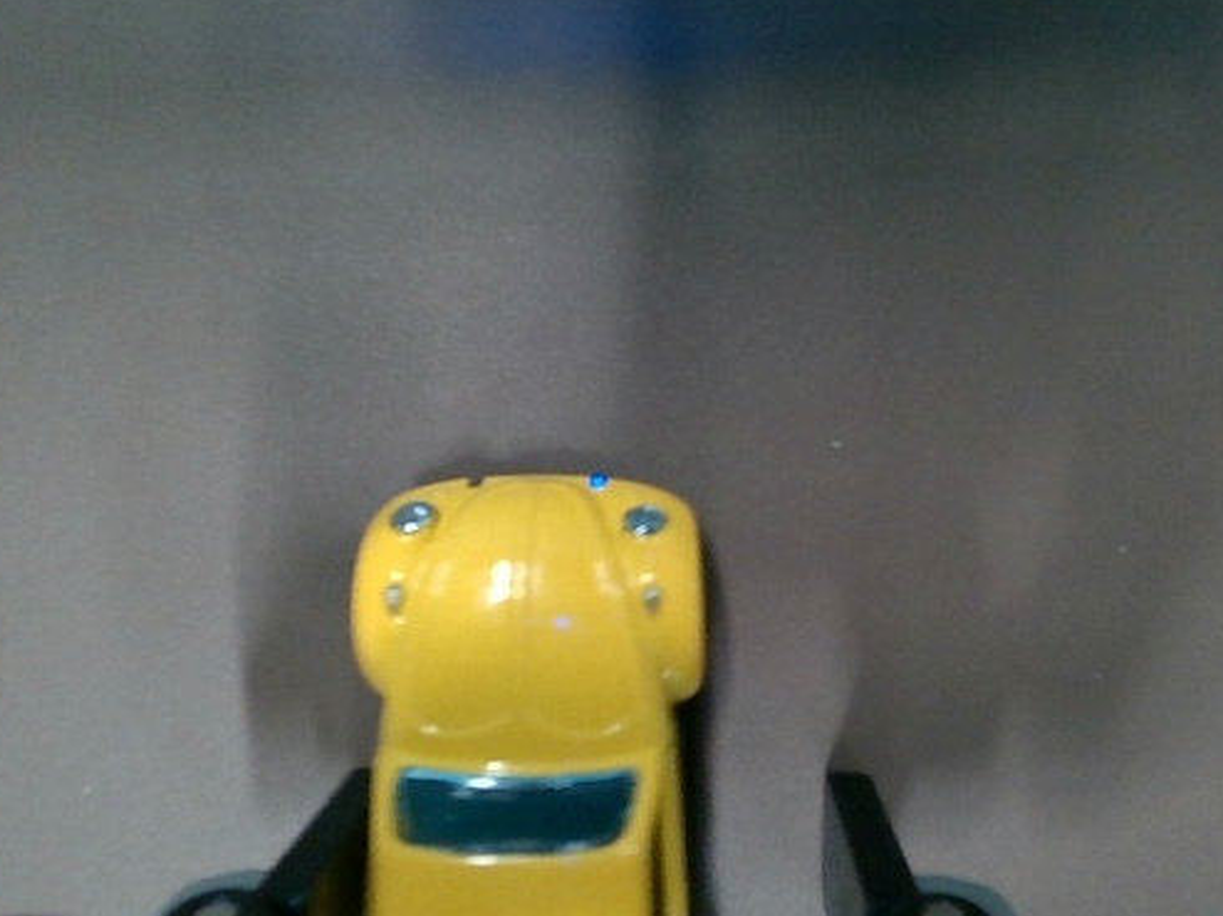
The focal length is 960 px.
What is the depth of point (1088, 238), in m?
0.14
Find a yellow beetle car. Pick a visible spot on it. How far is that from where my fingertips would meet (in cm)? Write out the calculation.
Where the fingertips would meet: at (618, 813), depth ≈ 16.4 cm
Yellow beetle car: at (523, 607), depth ≈ 12.3 cm
Ahead = object depth - fingertip depth = 12.3 - 16.4 = -4.1 cm
Right of the fingertips ≈ -0.9 cm
Down from the fingertips ≈ -4.1 cm
Distance = √(ahead² + right² + down²) = √((-4.1)² + (-0.9)² + (-4.1)²) = 5.9 cm
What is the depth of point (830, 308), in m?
0.14
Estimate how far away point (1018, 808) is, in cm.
14.8
